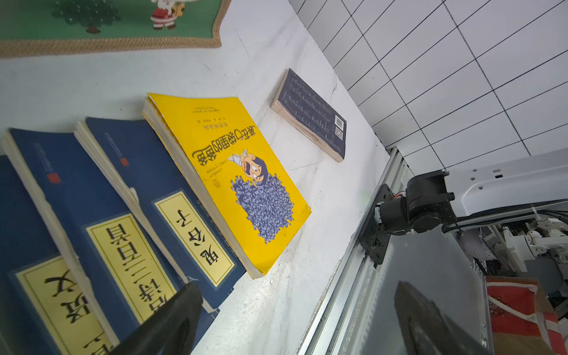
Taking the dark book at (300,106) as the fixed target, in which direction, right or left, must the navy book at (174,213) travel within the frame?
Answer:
Right
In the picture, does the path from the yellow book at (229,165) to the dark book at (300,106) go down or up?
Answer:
Up
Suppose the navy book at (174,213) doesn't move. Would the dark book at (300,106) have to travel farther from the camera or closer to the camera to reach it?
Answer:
Closer
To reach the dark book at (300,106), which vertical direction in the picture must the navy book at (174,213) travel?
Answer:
Up
